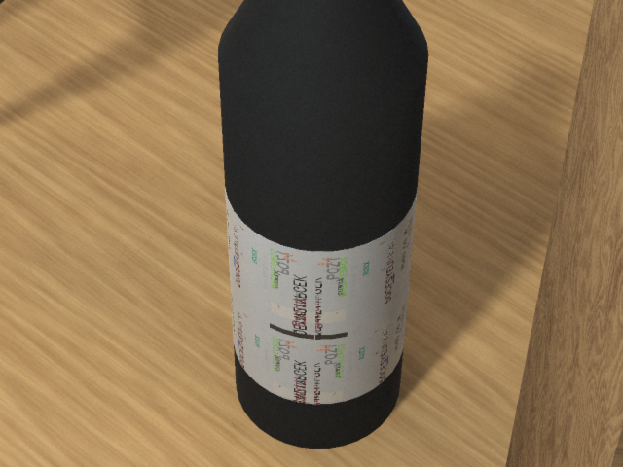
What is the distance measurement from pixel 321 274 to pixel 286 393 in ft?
0.315

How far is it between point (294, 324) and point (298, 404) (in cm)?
6.3

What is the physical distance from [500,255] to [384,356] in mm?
153

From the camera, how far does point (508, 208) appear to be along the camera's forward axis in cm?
87.6

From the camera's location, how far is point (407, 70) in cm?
59.9

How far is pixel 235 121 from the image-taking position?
61.6 centimetres

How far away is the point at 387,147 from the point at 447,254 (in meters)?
0.249

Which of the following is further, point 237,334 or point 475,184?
point 475,184

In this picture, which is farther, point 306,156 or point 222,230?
point 222,230

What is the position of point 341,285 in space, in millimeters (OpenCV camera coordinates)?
(13, 23, 666)

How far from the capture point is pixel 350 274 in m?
0.662

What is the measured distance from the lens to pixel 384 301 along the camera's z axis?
2.268 feet

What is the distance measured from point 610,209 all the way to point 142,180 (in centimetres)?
51.4

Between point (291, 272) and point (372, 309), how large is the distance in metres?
0.050

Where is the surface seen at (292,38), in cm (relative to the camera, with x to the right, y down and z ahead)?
(-0.7, -7.6, 58.0)

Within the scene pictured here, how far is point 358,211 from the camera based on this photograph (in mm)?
632

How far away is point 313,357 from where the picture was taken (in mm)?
705

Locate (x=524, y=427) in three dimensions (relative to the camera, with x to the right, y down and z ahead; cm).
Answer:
(8.9, 8.1, 62.0)

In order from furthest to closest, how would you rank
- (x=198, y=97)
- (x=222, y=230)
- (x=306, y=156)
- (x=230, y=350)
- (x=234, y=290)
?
(x=198, y=97), (x=222, y=230), (x=230, y=350), (x=234, y=290), (x=306, y=156)

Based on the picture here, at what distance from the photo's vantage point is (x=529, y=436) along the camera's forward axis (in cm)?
59.6

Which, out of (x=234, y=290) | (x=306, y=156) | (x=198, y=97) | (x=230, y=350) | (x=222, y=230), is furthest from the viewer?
(x=198, y=97)

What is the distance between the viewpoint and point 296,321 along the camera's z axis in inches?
27.03
